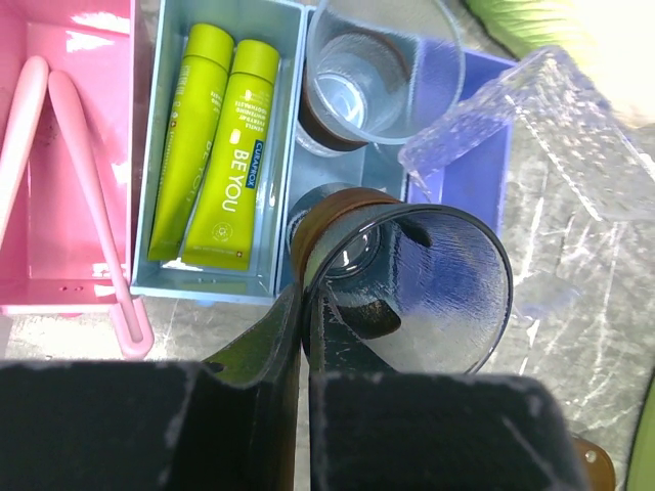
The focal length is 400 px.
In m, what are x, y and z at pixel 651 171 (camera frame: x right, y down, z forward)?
(0.146, -0.034, 0.178)

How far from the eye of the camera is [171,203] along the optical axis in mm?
239

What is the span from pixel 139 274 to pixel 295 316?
139 mm

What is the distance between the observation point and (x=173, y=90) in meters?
0.247

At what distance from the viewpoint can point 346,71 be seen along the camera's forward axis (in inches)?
11.22

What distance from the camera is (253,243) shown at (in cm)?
28.4

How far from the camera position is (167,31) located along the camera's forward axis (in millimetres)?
212

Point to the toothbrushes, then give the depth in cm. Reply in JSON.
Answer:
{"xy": [86, 174], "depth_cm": 22.1}

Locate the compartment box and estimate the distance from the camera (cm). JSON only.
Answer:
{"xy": [149, 152], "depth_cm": 20.9}

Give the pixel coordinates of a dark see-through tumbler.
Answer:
(429, 286)

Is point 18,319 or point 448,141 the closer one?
point 448,141

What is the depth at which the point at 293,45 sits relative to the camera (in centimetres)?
25.3

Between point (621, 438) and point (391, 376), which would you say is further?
point (621, 438)

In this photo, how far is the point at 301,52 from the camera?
0.734 feet

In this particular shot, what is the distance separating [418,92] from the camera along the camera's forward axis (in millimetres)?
234

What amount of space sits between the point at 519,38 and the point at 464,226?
0.239 metres

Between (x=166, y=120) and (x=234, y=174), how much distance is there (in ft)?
0.169

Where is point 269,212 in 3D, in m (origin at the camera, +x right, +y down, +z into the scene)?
(-0.040, -0.026, 0.286)

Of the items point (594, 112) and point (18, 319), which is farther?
point (18, 319)

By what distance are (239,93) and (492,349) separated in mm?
207
